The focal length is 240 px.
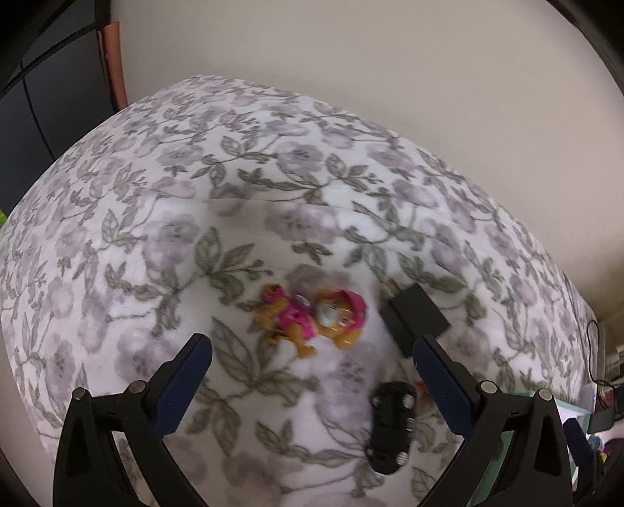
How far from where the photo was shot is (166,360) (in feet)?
0.52

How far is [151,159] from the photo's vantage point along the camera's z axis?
0.866 feet

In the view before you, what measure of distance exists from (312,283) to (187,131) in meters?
0.32

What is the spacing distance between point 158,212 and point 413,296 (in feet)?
0.88

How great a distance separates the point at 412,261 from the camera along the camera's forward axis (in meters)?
0.23

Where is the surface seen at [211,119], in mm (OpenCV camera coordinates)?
(-168, -251, 323)

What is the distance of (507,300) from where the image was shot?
0.23m

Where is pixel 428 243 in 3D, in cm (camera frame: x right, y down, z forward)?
(12.8, -2.6, 23.7)

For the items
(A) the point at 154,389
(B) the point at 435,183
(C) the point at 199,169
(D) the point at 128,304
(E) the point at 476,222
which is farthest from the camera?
(B) the point at 435,183

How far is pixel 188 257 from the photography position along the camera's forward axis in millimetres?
202

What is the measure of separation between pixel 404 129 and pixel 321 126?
0.513 ft

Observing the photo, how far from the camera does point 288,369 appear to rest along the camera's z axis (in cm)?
17.1

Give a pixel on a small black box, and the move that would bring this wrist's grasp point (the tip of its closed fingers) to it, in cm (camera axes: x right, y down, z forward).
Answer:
(415,314), offset (8.4, 0.2, 4.6)

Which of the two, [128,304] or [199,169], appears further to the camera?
[199,169]

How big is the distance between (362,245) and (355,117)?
0.29 m

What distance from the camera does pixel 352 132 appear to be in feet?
1.11

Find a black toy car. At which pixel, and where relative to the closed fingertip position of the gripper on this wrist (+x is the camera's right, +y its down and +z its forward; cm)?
(390, 423), offset (5.6, 7.4, 0.5)

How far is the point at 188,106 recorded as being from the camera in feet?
1.14

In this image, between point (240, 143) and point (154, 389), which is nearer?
point (154, 389)
